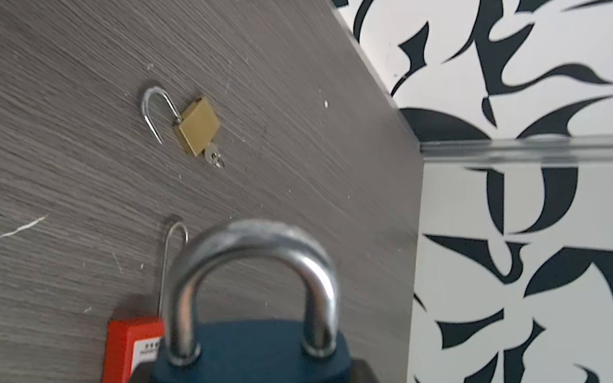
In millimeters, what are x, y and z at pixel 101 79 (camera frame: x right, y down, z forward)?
(-126, -65, 251)

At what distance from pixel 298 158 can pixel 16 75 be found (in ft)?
0.974

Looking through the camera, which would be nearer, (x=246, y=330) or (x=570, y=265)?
(x=246, y=330)

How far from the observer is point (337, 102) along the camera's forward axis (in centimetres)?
54.5

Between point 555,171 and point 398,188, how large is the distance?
0.296m

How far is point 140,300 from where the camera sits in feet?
0.937

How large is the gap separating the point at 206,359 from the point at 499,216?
837 mm

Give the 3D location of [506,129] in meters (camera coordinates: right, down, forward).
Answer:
(0.347, -0.108, 0.830)

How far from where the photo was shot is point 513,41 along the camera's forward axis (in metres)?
0.615

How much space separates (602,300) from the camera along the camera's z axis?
746 mm

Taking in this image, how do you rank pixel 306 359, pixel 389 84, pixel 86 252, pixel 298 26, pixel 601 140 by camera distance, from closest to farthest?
pixel 306 359
pixel 86 252
pixel 298 26
pixel 389 84
pixel 601 140

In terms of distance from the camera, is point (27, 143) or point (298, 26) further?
point (298, 26)

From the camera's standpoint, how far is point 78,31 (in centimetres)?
23.7

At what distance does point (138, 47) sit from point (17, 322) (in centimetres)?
16.8

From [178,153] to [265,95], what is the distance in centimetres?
12.7

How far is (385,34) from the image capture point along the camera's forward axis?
0.632 metres

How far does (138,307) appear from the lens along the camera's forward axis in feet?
0.933

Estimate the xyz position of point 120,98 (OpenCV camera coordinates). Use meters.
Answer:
(-0.119, -0.056, 0.265)

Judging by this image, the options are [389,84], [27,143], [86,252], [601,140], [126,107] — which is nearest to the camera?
[27,143]

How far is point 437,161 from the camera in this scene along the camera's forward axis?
0.919 metres

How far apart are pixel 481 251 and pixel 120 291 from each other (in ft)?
2.321

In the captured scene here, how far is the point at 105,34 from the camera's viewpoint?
25.2 centimetres
